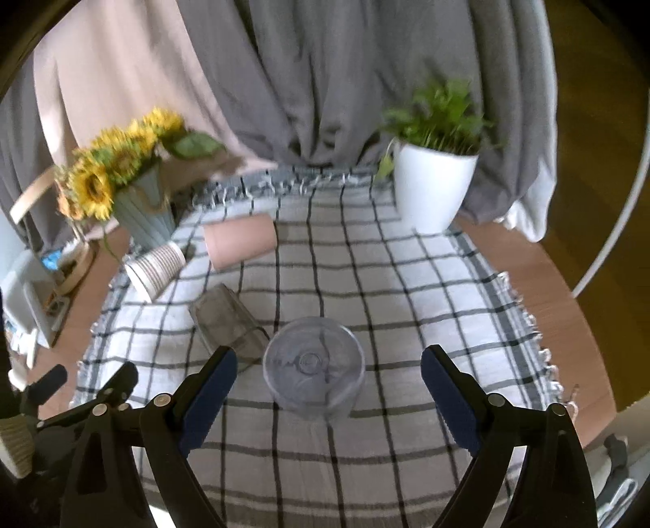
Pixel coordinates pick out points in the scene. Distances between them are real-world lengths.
If I drew a straight line from point (442, 233) to point (372, 383), how long would it be? Reply in plain English.

About 0.293 m, straight-line.

From the camera, how far is point (442, 233)? Reply in plain English.

Its depth is about 0.409 m.

Camera-to-point (175, 200) range? Reply in plain English.

It's roughly 0.497 m from the lens.

Is point (372, 383) more than 0.4 m from where the picture was taken? (yes/no)

no

How far are point (540, 306) and point (175, 200) from each other? Reply in plain English.

Close to 0.775 m.

Which has the lower depth value, point (402, 204) or point (165, 343)? Reply in plain English.

Point (165, 343) is nearer.

Tell me how far into the scene point (203, 97) sits, measured from the camera. Reply in plain English.

It's 0.390 m away.

distance from point (203, 97) to point (165, 343)? Reply in plain English.

~0.501 m

